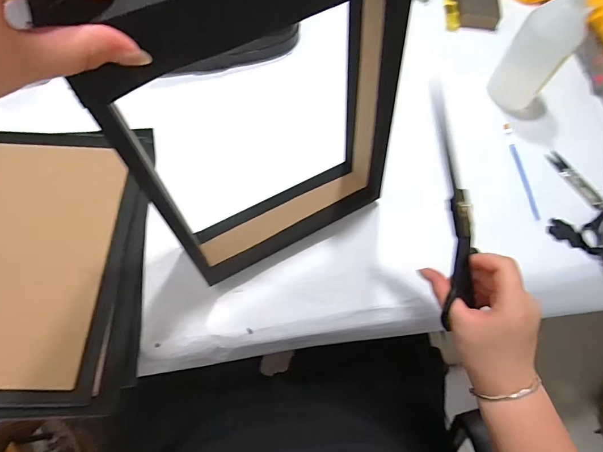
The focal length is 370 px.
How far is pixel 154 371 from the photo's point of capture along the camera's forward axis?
42.5cm

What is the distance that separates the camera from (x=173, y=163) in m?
0.53

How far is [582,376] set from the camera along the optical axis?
1.07m

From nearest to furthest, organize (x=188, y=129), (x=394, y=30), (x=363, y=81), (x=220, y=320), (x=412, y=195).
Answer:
(x=394, y=30) → (x=363, y=81) → (x=220, y=320) → (x=412, y=195) → (x=188, y=129)

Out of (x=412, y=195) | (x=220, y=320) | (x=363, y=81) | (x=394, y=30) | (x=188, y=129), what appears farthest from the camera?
(x=188, y=129)

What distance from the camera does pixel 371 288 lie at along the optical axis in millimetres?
462

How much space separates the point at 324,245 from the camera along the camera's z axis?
0.49 m

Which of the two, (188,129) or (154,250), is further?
(188,129)

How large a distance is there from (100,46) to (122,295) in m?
0.33

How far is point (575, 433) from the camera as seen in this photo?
43.15 inches

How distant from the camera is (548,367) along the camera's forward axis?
1130mm

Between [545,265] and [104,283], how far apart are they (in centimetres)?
58.3

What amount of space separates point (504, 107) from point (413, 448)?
539 millimetres

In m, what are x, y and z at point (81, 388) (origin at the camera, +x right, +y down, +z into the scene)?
(-0.232, 0.173, 0.396)

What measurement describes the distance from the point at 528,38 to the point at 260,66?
40.0cm

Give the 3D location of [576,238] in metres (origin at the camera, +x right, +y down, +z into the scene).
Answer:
(0.371, 0.017, 0.492)

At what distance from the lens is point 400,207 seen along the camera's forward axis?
49.3cm

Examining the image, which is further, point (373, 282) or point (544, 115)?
point (544, 115)

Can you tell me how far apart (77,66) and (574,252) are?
57.8cm

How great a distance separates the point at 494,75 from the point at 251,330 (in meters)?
0.54

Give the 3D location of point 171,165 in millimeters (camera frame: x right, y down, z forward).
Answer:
(-183, -85, 526)

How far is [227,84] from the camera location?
0.60 meters

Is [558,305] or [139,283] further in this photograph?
[558,305]
